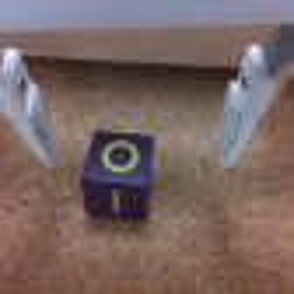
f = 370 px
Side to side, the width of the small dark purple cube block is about 1.3 inches.
